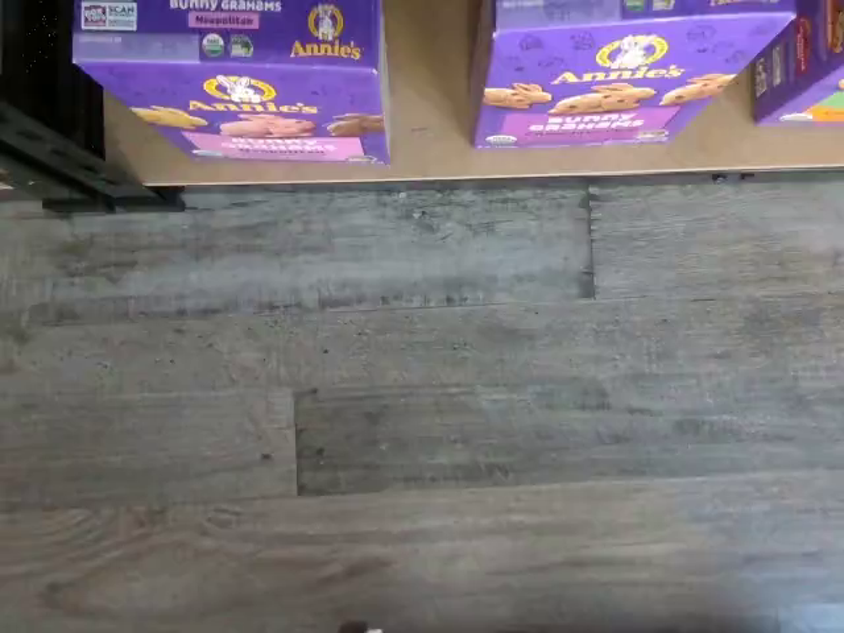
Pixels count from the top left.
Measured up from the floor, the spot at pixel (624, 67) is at 22 cm.
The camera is 62 cm above the floor.
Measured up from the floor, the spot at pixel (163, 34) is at 27 cm.
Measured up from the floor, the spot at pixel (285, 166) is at 8 cm.
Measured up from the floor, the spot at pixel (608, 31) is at 26 cm.
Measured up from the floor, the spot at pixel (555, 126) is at 12 cm.
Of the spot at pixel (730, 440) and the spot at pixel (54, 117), the spot at pixel (54, 117) is higher.
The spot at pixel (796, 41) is 14 cm above the floor.
